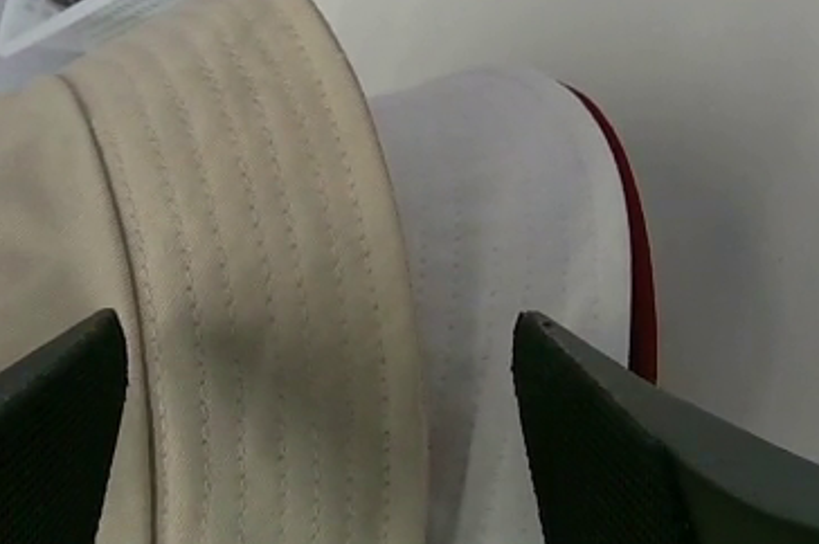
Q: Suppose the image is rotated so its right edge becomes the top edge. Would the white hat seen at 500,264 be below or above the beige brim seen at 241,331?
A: above
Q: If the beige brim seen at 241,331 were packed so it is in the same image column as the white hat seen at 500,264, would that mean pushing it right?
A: yes
